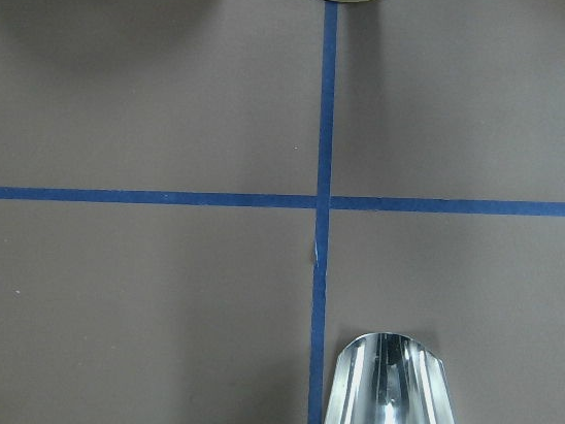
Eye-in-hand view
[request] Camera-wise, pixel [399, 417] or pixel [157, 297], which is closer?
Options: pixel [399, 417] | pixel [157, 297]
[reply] pixel [399, 417]
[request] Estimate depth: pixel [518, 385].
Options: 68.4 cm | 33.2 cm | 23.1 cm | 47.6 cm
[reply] 33.2 cm
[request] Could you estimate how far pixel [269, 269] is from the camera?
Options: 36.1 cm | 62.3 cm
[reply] 36.1 cm
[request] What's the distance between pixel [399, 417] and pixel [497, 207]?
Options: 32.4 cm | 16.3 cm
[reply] 16.3 cm
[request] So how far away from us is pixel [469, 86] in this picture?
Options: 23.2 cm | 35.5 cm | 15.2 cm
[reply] 35.5 cm
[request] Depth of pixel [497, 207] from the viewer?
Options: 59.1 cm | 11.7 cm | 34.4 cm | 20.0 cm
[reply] 34.4 cm
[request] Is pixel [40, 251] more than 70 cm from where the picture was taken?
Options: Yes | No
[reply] No
